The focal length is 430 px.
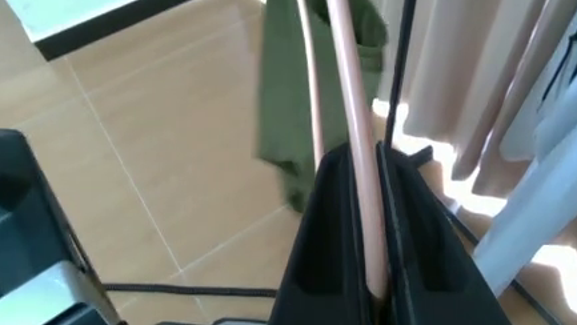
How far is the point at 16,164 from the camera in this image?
501 mm

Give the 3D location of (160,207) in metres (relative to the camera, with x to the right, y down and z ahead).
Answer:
(-0.368, 0.131, 1.297)

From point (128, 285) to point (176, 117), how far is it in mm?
565

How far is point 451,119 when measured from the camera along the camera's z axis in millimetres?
1151

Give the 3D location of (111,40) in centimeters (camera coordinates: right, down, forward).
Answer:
(-67.5, -46.7, 174.7)

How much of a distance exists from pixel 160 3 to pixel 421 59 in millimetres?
1171

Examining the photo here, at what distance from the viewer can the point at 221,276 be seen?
1144mm

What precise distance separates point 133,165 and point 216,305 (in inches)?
21.53

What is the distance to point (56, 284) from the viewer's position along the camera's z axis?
40.9cm

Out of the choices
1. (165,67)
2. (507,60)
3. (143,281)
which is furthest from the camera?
(165,67)

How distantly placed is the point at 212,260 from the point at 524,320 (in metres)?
0.802

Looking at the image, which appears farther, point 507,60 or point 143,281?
point 143,281

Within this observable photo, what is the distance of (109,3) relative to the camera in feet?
5.833

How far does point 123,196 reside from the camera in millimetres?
1338

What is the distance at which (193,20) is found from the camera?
1.732 m

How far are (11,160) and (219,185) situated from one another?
2.640 ft

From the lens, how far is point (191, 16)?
1748 mm

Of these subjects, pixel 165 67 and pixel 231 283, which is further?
pixel 165 67

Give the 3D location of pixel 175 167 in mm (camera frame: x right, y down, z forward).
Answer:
(-343, 15, 1367)

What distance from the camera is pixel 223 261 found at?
3.829 ft

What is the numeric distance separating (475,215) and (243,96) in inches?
32.58

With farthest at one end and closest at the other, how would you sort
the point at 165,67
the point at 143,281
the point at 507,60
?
1. the point at 165,67
2. the point at 143,281
3. the point at 507,60
